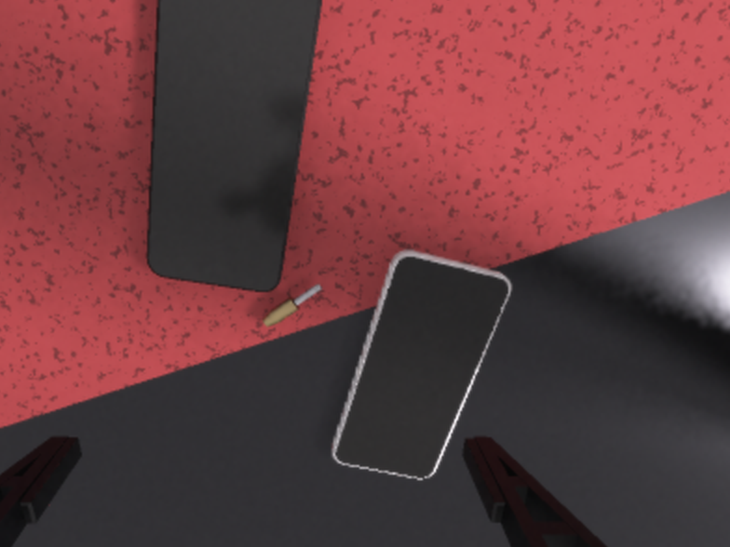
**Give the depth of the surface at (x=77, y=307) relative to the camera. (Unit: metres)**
0.269 metres

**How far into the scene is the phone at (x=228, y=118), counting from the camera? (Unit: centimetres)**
24.4 centimetres

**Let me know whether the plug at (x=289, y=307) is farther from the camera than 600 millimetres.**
no

